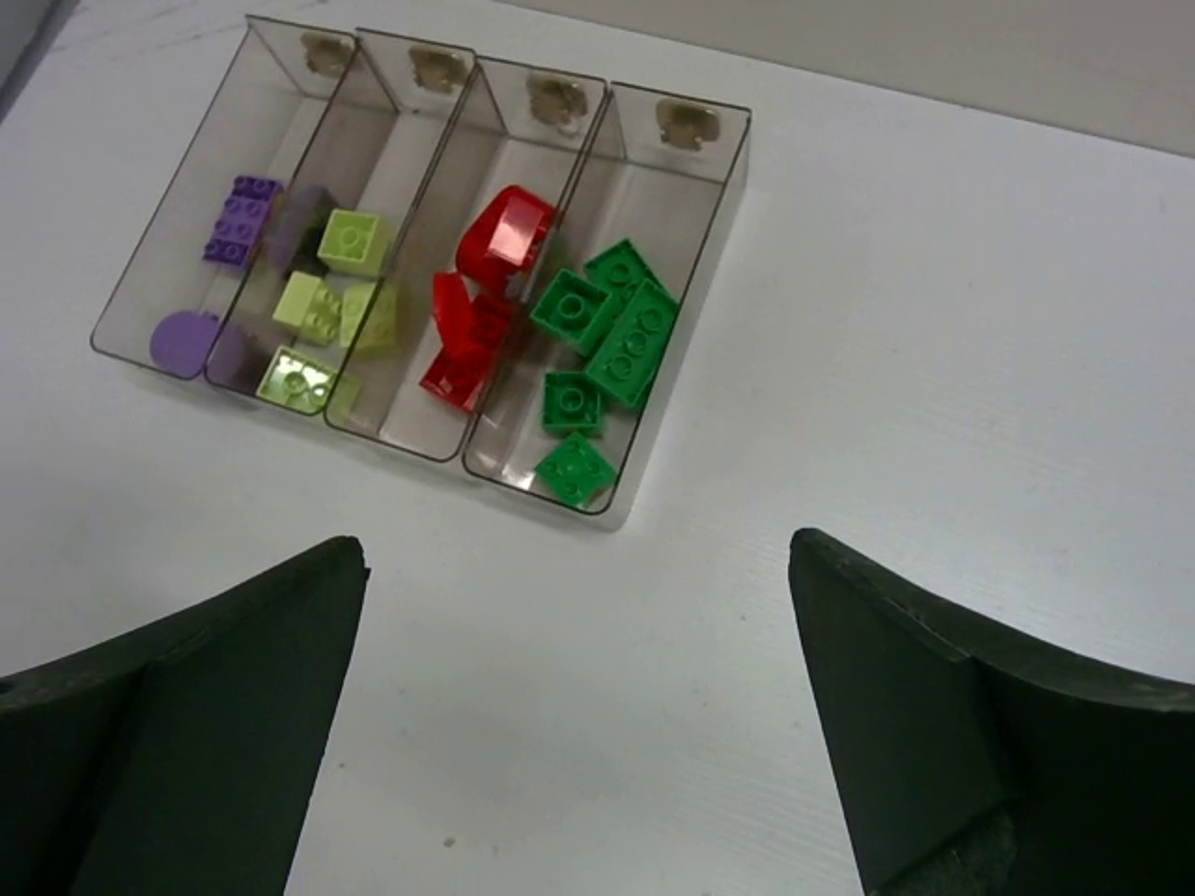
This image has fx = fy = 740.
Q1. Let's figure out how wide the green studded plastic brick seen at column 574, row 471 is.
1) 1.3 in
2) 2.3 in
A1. 1) 1.3 in

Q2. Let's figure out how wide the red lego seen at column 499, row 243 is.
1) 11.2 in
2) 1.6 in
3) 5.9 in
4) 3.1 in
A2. 2) 1.6 in

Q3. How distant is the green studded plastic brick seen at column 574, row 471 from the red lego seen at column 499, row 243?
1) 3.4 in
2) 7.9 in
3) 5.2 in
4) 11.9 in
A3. 3) 5.2 in

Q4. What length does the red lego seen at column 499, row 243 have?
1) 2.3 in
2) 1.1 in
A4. 1) 2.3 in

